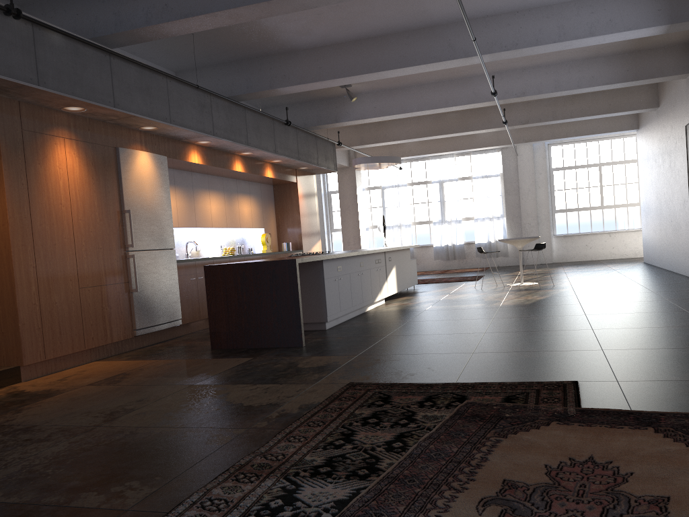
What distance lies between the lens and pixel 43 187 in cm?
602

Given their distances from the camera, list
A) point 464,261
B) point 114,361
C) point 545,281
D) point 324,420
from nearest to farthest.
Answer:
point 324,420 < point 114,361 < point 545,281 < point 464,261

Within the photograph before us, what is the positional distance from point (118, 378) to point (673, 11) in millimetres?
7587

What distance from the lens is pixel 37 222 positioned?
5927mm

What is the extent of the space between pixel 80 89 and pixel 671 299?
24.9 feet

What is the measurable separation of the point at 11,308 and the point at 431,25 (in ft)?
20.3

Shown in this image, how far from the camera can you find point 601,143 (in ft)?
60.6

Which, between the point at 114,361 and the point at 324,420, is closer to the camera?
the point at 324,420

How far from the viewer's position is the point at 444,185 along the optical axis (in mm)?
19675

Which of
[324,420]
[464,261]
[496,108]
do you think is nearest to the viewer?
[324,420]

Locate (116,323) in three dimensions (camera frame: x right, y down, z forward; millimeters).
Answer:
(-2946, 603, 6918)

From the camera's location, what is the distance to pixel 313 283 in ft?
25.0

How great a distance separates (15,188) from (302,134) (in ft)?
20.9

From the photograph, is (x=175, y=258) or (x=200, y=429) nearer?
(x=200, y=429)

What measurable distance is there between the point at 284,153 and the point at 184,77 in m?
2.12

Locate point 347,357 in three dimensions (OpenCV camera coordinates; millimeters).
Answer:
(-213, 817, 5688)

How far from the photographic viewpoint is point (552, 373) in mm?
4417

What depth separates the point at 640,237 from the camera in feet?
59.8

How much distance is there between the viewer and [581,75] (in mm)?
10380

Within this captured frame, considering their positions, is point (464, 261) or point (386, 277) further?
point (464, 261)

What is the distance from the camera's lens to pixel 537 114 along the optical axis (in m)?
13.4

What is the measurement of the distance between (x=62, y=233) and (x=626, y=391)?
555 centimetres

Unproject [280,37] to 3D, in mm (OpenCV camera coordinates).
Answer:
(-1229, -3202, 8152)
